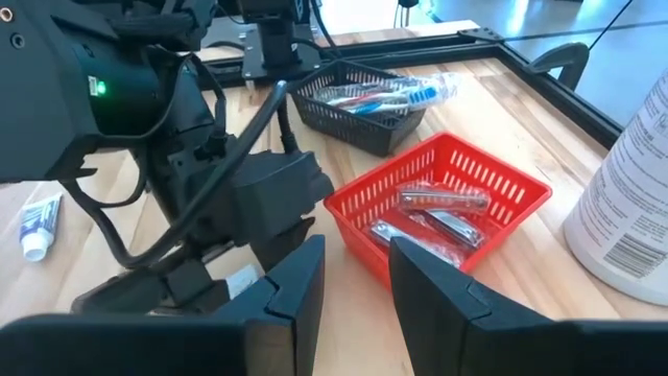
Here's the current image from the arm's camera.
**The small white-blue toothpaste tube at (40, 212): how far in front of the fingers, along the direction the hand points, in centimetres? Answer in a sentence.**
To be level with the small white-blue toothpaste tube at (40, 212), the gripper must still advance 21.7 centimetres.

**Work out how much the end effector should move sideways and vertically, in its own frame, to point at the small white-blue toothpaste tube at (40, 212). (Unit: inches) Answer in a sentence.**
The sideways and vertical offset from the gripper's axis to the small white-blue toothpaste tube at (40, 212) is 12.2 inches left and 3.4 inches down.

